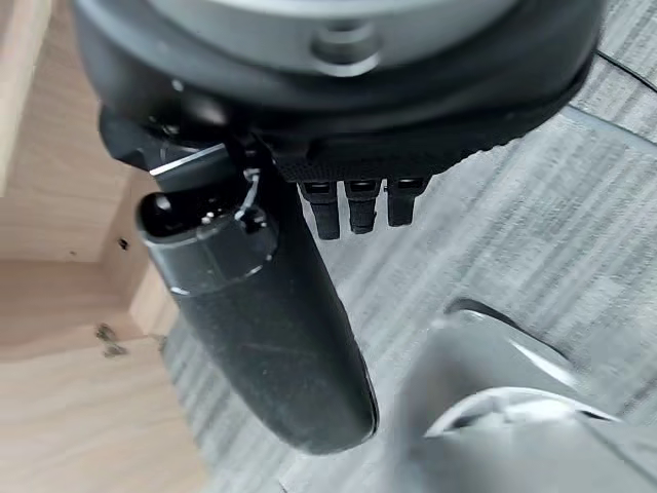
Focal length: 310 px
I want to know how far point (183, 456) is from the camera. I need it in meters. 0.753 m.
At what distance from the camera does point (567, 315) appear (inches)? 18.8 in.
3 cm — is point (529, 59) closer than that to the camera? No.
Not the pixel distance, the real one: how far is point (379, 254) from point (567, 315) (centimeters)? 31.3 cm.
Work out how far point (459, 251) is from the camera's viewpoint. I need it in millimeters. 551 mm.
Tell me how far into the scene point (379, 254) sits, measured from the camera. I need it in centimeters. 62.2 cm.
